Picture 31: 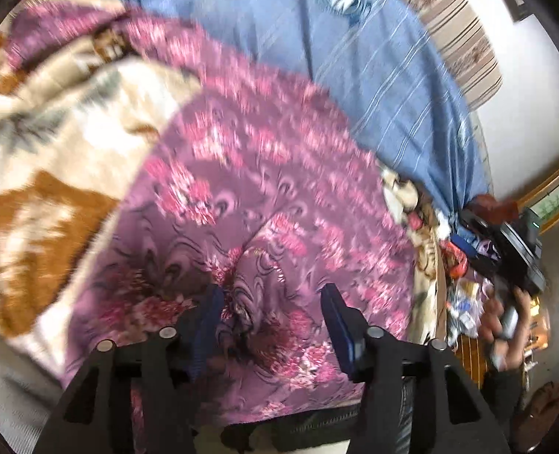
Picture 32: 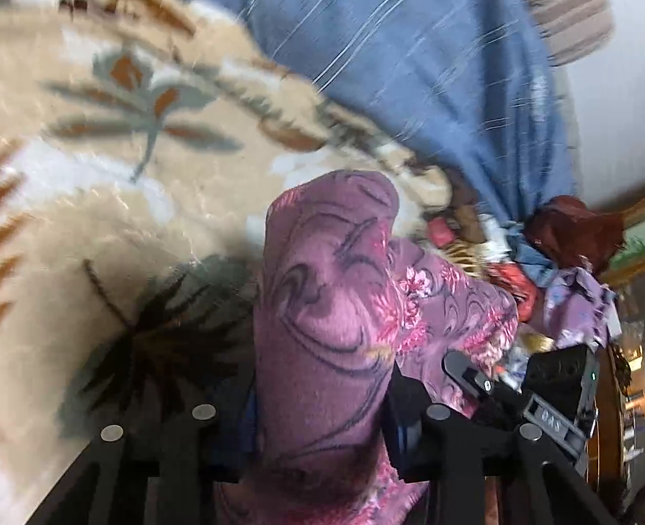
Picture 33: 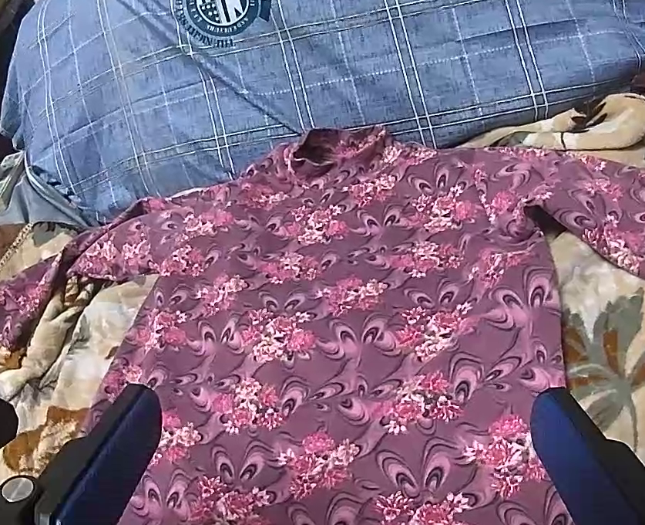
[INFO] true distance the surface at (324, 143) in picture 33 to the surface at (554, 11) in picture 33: 0.346 meters
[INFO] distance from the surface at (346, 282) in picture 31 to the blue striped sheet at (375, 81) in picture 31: 0.472 meters
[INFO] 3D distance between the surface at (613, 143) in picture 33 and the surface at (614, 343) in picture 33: 0.276 meters
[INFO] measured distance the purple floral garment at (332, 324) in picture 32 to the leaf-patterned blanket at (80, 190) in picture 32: 0.155 meters
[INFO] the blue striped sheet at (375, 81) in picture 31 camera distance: 0.419 meters
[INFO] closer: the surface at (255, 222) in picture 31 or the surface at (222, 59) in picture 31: the surface at (255, 222) in picture 31
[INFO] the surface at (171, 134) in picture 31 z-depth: 0.158 meters
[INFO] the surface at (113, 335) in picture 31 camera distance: 0.085 meters
